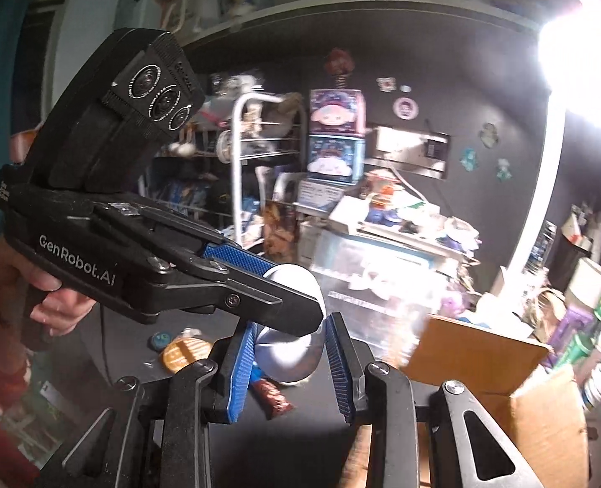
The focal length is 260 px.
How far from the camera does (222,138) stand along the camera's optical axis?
1.258 ft

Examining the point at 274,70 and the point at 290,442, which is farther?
the point at 274,70

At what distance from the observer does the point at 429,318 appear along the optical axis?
0.196 meters

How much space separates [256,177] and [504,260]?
60.5cm

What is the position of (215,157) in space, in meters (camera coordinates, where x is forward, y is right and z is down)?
(0.596, -0.209, -0.217)

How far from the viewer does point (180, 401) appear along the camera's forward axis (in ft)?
0.189

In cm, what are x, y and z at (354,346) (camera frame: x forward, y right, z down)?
(9.4, 2.2, 4.0)

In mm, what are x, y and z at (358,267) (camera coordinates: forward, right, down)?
(416, 95, 38)

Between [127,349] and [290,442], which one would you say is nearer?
[290,442]

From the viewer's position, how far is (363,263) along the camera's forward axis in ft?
1.358

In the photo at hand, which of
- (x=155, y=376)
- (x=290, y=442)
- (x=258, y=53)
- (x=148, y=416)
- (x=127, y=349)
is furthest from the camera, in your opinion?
(x=258, y=53)

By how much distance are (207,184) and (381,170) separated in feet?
1.249

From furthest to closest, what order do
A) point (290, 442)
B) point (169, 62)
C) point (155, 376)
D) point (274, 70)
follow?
point (274, 70) → point (155, 376) → point (290, 442) → point (169, 62)

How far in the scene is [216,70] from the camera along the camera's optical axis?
0.632 meters

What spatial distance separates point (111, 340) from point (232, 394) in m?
0.414

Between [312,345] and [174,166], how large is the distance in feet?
2.382

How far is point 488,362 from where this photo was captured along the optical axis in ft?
0.588

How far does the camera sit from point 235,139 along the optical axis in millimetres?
394

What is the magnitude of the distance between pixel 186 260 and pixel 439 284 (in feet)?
1.249

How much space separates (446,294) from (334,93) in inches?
16.38

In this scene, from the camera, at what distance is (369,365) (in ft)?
0.259

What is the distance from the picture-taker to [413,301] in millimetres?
369
